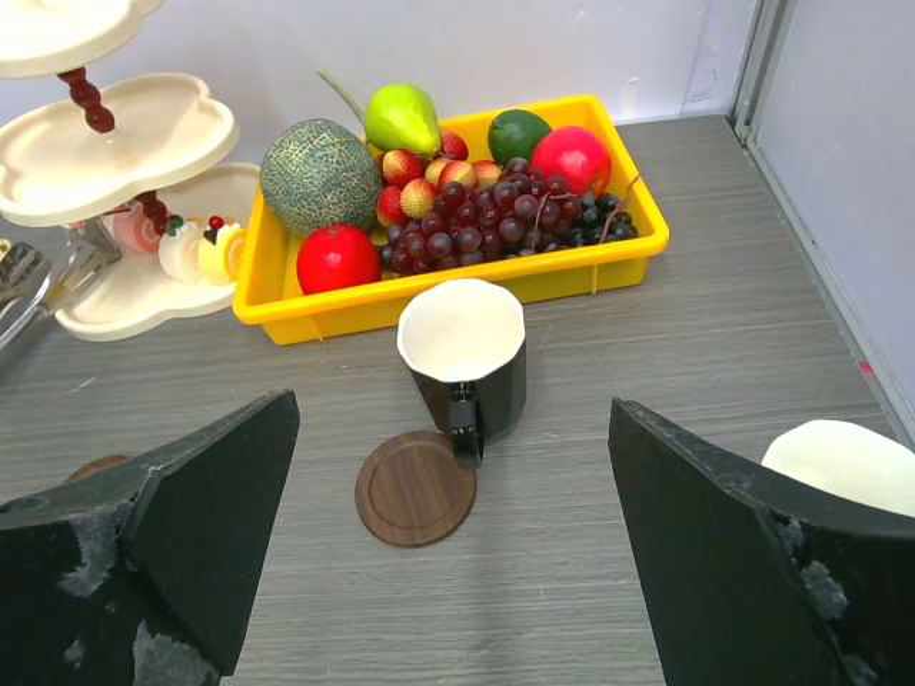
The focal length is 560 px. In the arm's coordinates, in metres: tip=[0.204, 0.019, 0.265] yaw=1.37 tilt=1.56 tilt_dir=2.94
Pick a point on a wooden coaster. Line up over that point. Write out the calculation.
Wooden coaster: at (415, 493)
Where the gripper would land: (520, 630)
Gap right in the picture ~ -0.070 m
Gap up in the picture ~ 0.091 m
Picture right, in the arm's axes = (cos(yaw), sin(yaw)) = (cos(1.37), sin(1.37)) = (0.199, 0.980)
Picture up, in the arm's axes = (-sin(yaw), cos(yaw)) = (-0.980, 0.199)
Move = gap right * picture right + gap up * picture up = -0.070 * (0.199, 0.980) + 0.091 * (-0.980, 0.199) = (-0.103, -0.050) m
Goal = tip + move = (0.204, 0.019) + (-0.103, -0.050) = (0.101, -0.031) m
Length of the move = sqrt((-0.103)**2 + (-0.050)**2) = 0.114 m
Lined up to begin with (within 0.02 m)? 0.114 >= 0.02, so no
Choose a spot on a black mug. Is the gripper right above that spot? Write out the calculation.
Black mug: at (462, 346)
Where the gripper would land: (520, 630)
Gap right in the picture ~ -0.021 m
Gap up in the picture ~ 0.150 m
Picture right, in the arm's axes = (cos(yaw), sin(yaw)) = (cos(1.37), sin(1.37)) = (0.199, 0.980)
Picture up, in the arm's axes = (-sin(yaw), cos(yaw)) = (-0.980, 0.199)
Move = gap right * picture right + gap up * picture up = -0.021 * (0.199, 0.980) + 0.150 * (-0.980, 0.199) = (-0.151, 0.009) m
Goal = tip + move = (0.204, 0.019) + (-0.151, 0.009) = (0.053, 0.028) m
Length of the move = sqrt((-0.151)**2 + 0.009**2) = 0.151 m
Lined up (within 0.02 m)? 0.151 >= 0.02, so no
